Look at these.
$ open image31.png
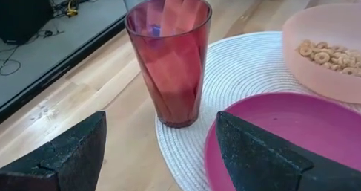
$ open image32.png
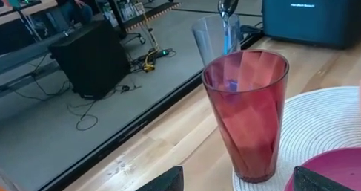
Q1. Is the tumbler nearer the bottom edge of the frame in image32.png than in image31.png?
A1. yes

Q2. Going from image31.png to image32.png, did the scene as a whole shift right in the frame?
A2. yes

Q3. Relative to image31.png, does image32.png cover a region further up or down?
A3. up

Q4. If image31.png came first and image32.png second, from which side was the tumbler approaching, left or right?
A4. left

